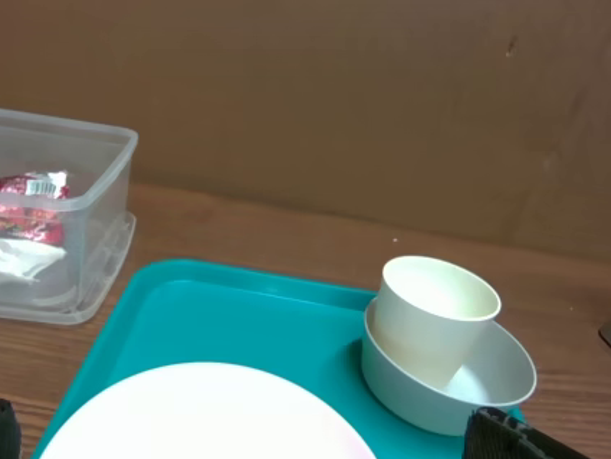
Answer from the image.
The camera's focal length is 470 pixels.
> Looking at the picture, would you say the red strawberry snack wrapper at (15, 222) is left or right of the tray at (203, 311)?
Left.
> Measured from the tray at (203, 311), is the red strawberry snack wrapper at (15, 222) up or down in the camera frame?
Up.
